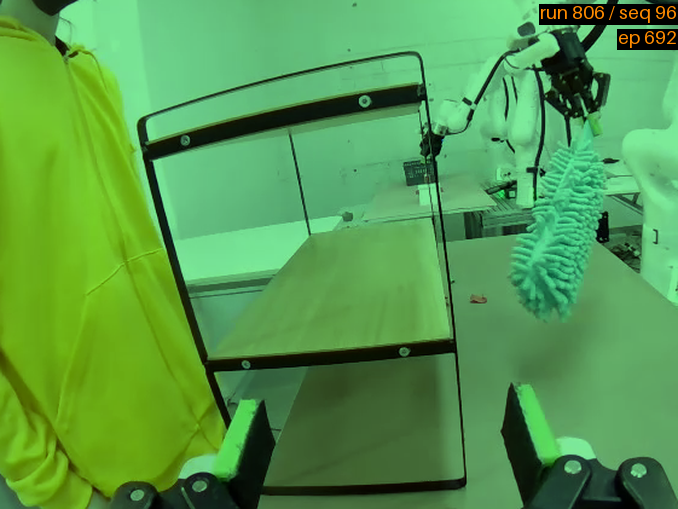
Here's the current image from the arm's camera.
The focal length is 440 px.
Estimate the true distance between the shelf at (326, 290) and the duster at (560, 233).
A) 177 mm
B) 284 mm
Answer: B
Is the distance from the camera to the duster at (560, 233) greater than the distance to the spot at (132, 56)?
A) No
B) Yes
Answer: A
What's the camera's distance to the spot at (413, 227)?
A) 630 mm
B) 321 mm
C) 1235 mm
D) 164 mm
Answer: A
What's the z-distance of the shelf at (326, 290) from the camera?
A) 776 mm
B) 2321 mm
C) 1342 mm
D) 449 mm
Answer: D
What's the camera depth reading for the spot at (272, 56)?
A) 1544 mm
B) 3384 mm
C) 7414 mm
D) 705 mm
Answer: B
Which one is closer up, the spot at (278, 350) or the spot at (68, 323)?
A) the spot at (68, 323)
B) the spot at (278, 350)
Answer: B
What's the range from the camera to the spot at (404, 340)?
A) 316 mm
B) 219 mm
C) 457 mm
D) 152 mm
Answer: A
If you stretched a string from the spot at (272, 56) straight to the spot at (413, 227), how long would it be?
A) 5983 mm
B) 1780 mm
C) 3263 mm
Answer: C
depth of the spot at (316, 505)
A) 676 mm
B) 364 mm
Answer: B
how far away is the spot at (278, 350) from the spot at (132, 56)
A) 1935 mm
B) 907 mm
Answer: A
